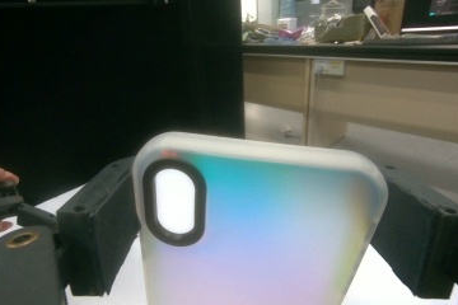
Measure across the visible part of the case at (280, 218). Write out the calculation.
Physical span ≈ 6.9 cm
Endpoints: (139, 218), (379, 218)
Span in pixels = 379 - 139 = 240 px
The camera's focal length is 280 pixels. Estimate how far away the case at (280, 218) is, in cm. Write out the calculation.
Depth = focal length * physical span / span in pixels = 280 * 6.9 / 240 = 8.1 cm
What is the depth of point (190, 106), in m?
1.603
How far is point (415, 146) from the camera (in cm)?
197.4
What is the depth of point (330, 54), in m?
1.382
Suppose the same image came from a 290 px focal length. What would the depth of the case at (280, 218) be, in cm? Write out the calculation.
Depth = focal length * physical span / span in pixels = 290 * 6.9 / 240 = 8.3 cm
